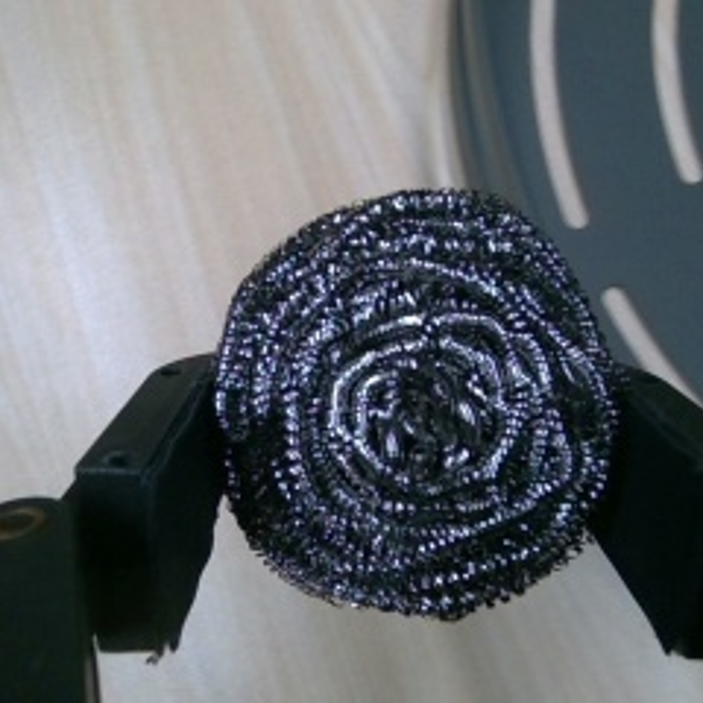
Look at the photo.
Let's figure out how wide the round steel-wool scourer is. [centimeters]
Best guess: 5 cm.
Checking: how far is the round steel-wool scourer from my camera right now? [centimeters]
Somewhere near 7 cm.
